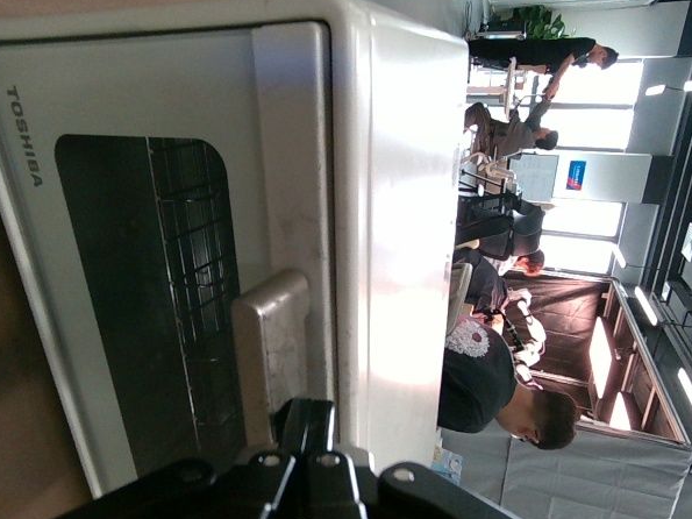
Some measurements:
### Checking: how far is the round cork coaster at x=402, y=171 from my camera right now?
This photo doesn't show any round cork coaster.

### Find the oven door. Give the pixel, then the depth in cm.
x=144, y=264, 21.5 centimeters

